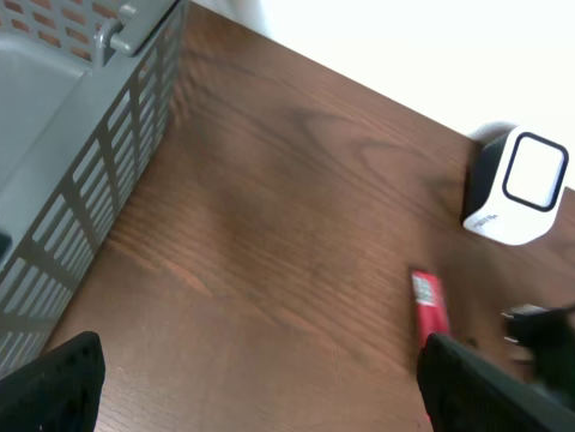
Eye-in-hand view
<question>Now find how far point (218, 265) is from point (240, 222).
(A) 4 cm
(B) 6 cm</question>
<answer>(B) 6 cm</answer>
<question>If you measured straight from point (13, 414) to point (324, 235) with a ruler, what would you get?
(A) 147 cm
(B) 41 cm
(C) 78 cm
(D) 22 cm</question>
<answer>(B) 41 cm</answer>
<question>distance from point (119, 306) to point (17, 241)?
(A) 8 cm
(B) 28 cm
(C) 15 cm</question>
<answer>(B) 28 cm</answer>
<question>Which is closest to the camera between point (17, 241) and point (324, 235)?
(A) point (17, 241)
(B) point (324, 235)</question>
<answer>(A) point (17, 241)</answer>
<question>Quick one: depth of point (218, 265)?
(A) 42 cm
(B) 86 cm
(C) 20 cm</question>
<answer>(A) 42 cm</answer>
